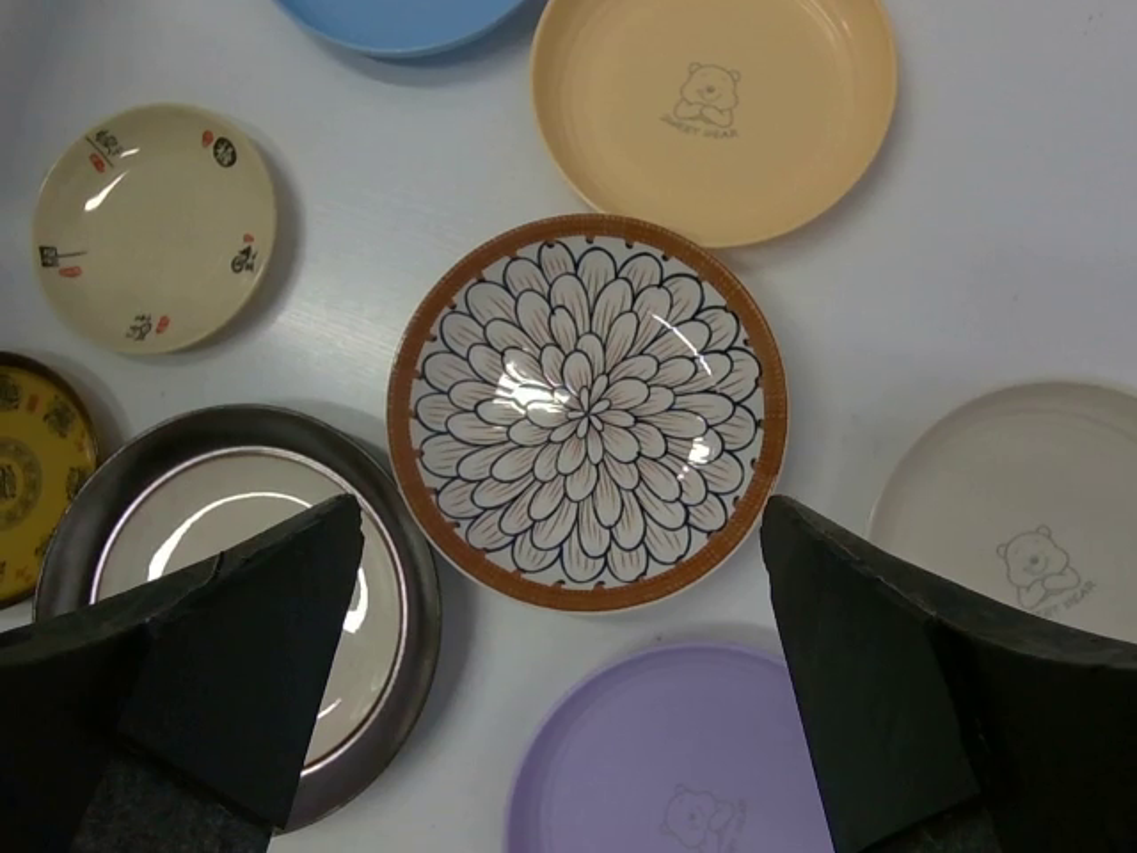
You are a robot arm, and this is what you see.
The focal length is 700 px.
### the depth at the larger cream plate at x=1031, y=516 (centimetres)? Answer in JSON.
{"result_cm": 36.5}

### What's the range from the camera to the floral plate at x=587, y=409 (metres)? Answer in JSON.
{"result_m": 0.385}

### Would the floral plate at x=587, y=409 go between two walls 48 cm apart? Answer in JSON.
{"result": true}

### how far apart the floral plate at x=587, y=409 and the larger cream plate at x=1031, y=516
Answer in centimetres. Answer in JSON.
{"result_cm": 24.2}

